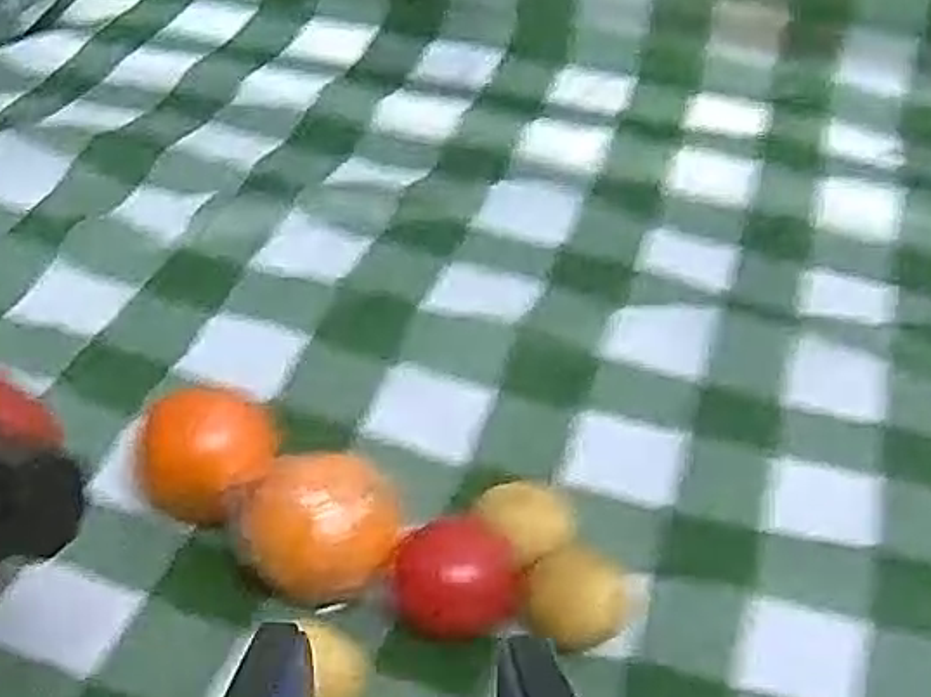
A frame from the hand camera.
A horizontal scan of the image sees the red tomato at (451, 576) before the orange at (210, 442). At which edge, right or left, does the scan finish?

left

Dragging a cursor across the photo from the left edge to the right edge, which would it pass first, the red tomato at (451, 576) or the orange at (210, 442)?

the orange

